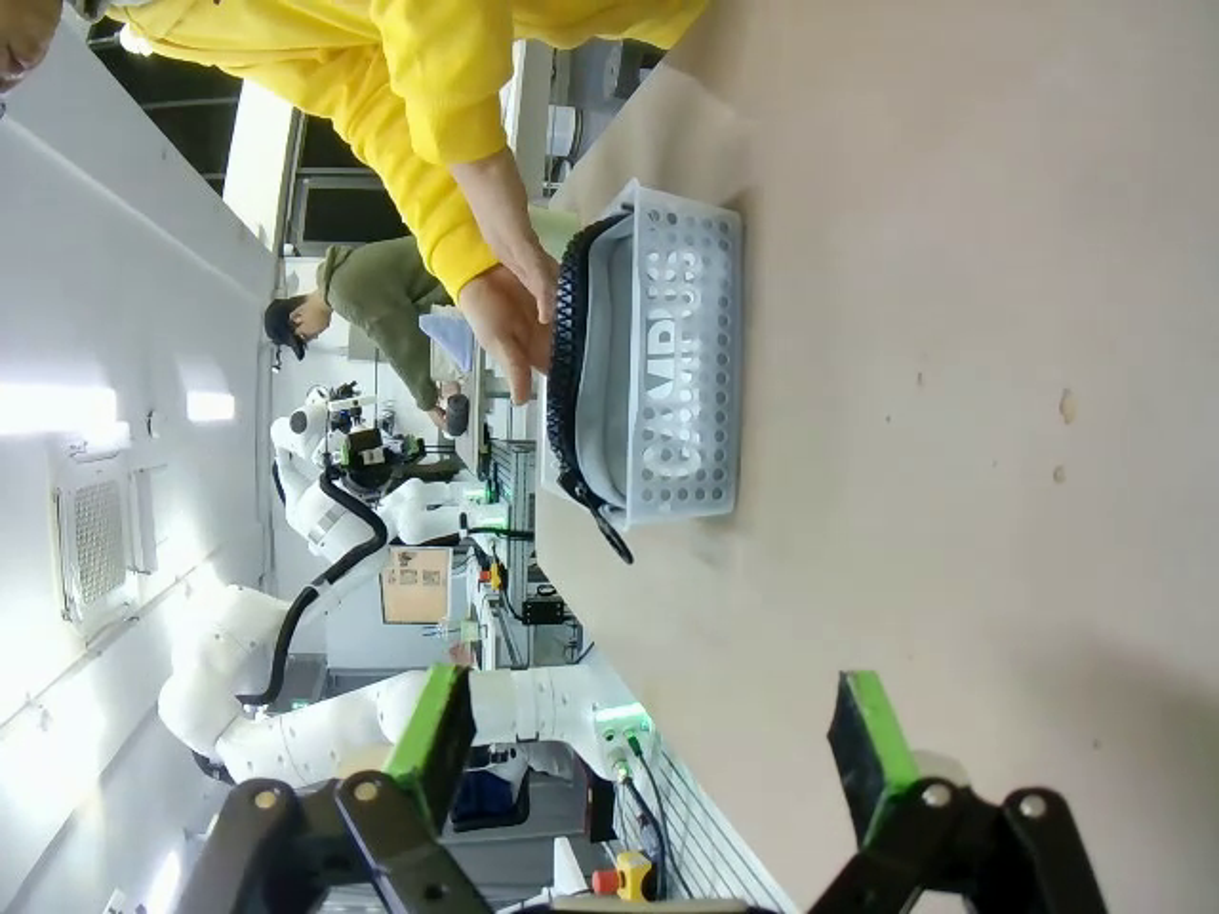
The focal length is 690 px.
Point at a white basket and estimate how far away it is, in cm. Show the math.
Position in the image: (679, 438)
Edges: (671, 519), (676, 197)
Apparent span = √((676 - 671)² + (519 - 197)²) = 322 px
Actual span ≈ 20.0 cm
Distance = focal length · actual span / apparent span = 690 · 20.0 / 322 = 42.9 cm
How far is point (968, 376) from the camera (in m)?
0.238
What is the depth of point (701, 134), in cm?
48.6
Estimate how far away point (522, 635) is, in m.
2.093
